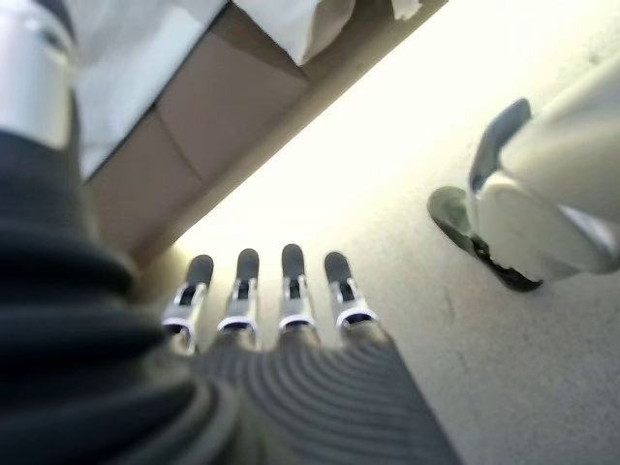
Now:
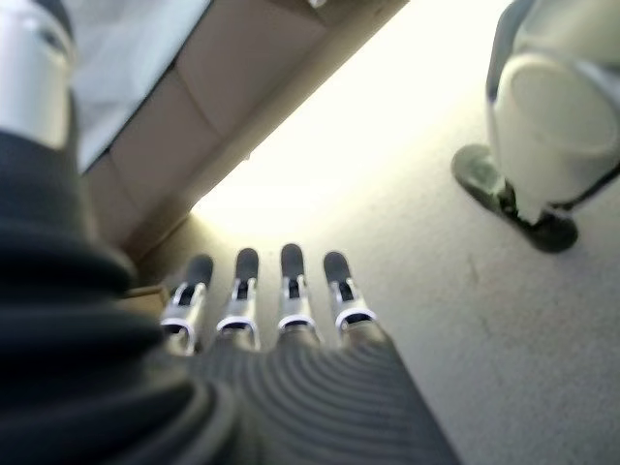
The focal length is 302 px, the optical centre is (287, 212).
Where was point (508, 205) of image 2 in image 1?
[480, 249]
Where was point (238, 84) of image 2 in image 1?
[221, 130]
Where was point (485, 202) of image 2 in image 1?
[460, 242]
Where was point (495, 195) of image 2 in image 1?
[469, 238]
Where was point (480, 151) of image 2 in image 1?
[456, 194]
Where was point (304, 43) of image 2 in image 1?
[286, 95]
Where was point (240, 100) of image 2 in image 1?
[223, 145]
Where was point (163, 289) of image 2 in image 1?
hidden
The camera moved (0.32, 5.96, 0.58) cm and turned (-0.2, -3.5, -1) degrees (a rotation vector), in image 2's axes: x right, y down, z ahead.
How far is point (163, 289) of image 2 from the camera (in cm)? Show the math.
Match in image 1: hidden, so can't triangulate
Depth ≈ 70.4 cm
